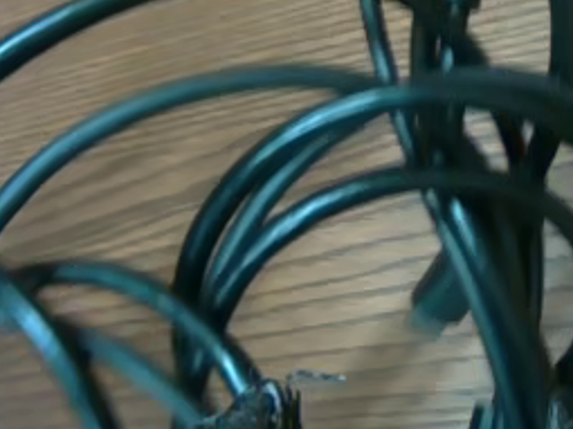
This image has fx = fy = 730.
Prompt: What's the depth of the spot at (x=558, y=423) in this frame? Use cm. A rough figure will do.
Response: 8 centimetres

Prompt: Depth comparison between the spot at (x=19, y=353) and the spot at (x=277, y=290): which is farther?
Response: The spot at (x=19, y=353)

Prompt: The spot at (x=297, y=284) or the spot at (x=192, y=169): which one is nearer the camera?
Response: The spot at (x=297, y=284)

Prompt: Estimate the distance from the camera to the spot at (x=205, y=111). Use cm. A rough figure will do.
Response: 32 centimetres

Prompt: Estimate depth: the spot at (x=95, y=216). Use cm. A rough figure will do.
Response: 35 centimetres

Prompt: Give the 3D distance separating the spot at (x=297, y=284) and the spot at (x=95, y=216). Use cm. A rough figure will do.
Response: 12 centimetres

